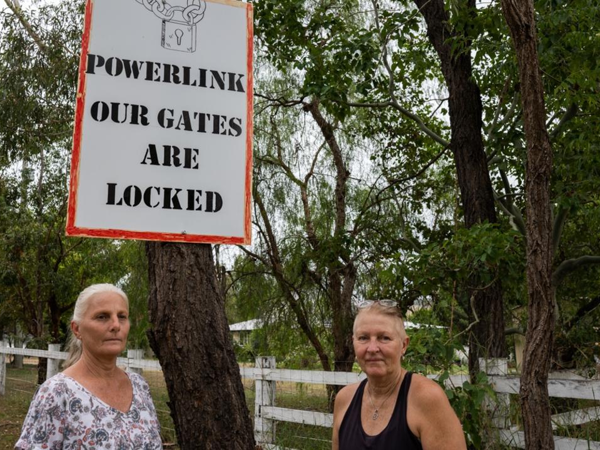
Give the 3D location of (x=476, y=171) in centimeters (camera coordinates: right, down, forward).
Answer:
(180, -54, 672)

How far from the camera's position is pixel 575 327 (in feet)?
29.2

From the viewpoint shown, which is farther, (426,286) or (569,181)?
(569,181)

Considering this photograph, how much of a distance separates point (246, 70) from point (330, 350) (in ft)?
29.6

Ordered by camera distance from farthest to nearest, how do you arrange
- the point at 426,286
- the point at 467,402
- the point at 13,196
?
the point at 13,196, the point at 426,286, the point at 467,402

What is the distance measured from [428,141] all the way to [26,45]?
273 inches

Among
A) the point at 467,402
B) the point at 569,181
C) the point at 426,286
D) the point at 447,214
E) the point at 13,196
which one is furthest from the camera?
the point at 13,196

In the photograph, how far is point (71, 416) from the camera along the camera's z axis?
2036mm

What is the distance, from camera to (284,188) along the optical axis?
1085cm

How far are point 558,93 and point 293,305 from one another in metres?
5.34

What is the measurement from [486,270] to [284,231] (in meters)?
5.56

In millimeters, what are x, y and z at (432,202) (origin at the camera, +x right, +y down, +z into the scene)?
(1979, -336, 9813)

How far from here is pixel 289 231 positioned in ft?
34.8

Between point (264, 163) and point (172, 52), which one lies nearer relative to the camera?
point (172, 52)

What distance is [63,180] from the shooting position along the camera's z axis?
15563 millimetres

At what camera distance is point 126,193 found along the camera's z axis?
7.59 feet

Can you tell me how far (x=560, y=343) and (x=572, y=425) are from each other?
12.6 ft

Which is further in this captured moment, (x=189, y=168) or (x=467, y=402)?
(x=467, y=402)

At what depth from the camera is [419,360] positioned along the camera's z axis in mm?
4204

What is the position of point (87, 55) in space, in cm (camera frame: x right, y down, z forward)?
(-79, -63, 241)

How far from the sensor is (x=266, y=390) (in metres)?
6.26

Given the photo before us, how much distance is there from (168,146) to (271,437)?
14.4 feet

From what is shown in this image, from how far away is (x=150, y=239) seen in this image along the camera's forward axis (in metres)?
2.36
